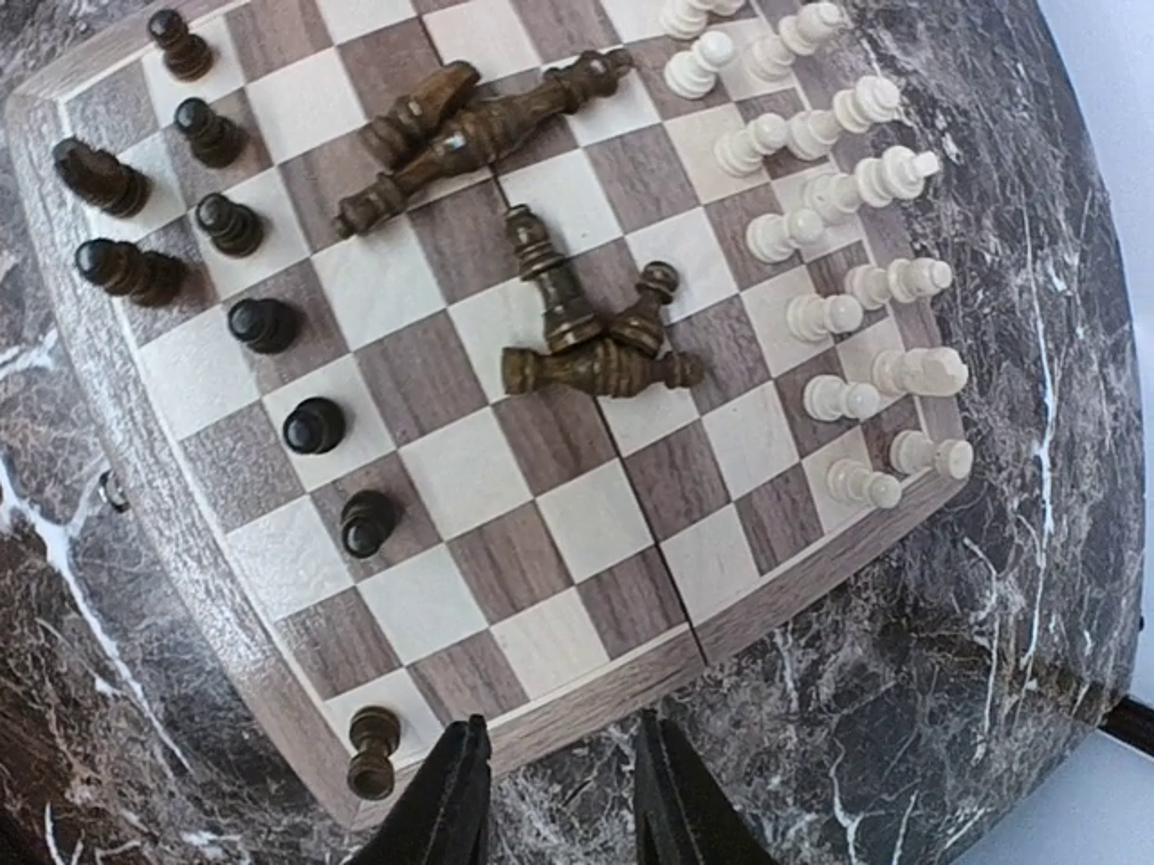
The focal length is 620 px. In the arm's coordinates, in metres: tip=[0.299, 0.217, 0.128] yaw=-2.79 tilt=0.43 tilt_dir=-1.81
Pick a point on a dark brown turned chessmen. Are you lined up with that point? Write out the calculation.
Dark brown turned chessmen: at (374, 730)
Going straight down, the gripper lands at: (489, 579)
Offset right in the picture ≈ -0.040 m
Offset up in the picture ≈ -0.047 m
Picture right, in the arm's axes = (cos(yaw), sin(yaw)) = (cos(-2.79), sin(-2.79)) = (-0.939, -0.344)
Picture up, in the arm's axes = (-sin(yaw), cos(yaw)) = (0.344, -0.939)
Move = offset right × picture right + offset up × picture up = -0.040 × (-0.939, -0.344) + (-0.047) × (0.344, -0.939) = (0.021, 0.058) m
Goal = tip + move = (0.299, 0.217) + (0.021, 0.058) = (0.320, 0.275) m
Distance to move = √(0.021² + 0.058²) = 0.062 m
Lined up (within 0.02 m)? 0.062 ≥ 0.02, so no
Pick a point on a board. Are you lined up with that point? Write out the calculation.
Board: at (586, 550)
Going straight down, the gripper lands at: (489, 579)
Offset right in the picture ≈ 0.030 m
Offset up in the picture ≈ 0.007 m
Picture right, in the arm's axes = (cos(yaw), sin(yaw)) = (cos(-2.79), sin(-2.79)) = (-0.939, -0.344)
Picture up, in the arm's axes = (-sin(yaw), cos(yaw)) = (0.344, -0.939)
Move = offset right × picture right + offset up × picture up = 0.030 × (-0.939, -0.344) + 0.007 × (0.344, -0.939) = (-0.026, -0.017) m
Goal = tip + move = (0.299, 0.217) + (-0.026, -0.017) = (0.273, 0.200) m
Distance to move = √((-0.026)² + (-0.017)²) = 0.031 m
Lined up (within 0.02 m)? 0.031 ≥ 0.02, so no
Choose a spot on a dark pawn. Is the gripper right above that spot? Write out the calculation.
Dark pawn: at (235, 229)
Going straight down, the gripper lands at: (489, 579)
Offset right in the picture ≈ -0.069 m
Offset up in the picture ≈ 0.100 m
Picture right, in the arm's axes = (cos(yaw), sin(yaw)) = (cos(-2.79), sin(-2.79)) = (-0.939, -0.344)
Picture up, in the arm's axes = (-sin(yaw), cos(yaw)) = (0.344, -0.939)
Move = offset right × picture right + offset up × picture up = -0.069 × (-0.939, -0.344) + 0.100 × (0.344, -0.939) = (0.099, -0.070) m
Goal = tip + move = (0.299, 0.217) + (0.099, -0.070) = (0.398, 0.147) m
Distance to move = √(0.099² + (-0.070)²) = 0.121 m
Lined up (within 0.02 m)? 0.121 ≥ 0.02, so no
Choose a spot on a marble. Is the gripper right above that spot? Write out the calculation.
Marble: at (884, 728)
Going straight down, the gripper lands at: (489, 579)
Offset right in the picture ≈ 0.197 m
Offset up in the picture ≈ -0.115 m
Picture right, in the arm's axes = (cos(yaw), sin(yaw)) = (cos(-2.79), sin(-2.79)) = (-0.939, -0.344)
Picture up, in the arm's axes = (-sin(yaw), cos(yaw)) = (0.344, -0.939)
Move = offset right × picture right + offset up × picture up = 0.197 × (-0.939, -0.344) + (-0.115) × (0.344, -0.939) = (-0.225, 0.040) m
Goal = tip + move = (0.299, 0.217) + (-0.225, 0.040) = (0.074, 0.257) m
Distance to move = √((-0.225)² + 0.040²) = 0.229 m
Lined up (within 0.02 m)? 0.229 ≥ 0.02, so no
